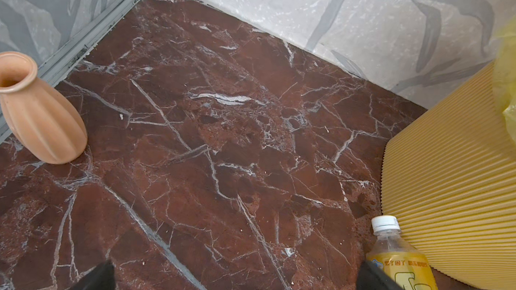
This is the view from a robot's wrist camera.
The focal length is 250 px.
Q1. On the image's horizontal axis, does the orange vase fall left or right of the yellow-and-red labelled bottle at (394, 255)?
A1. left

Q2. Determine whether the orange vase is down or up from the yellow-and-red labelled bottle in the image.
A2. up

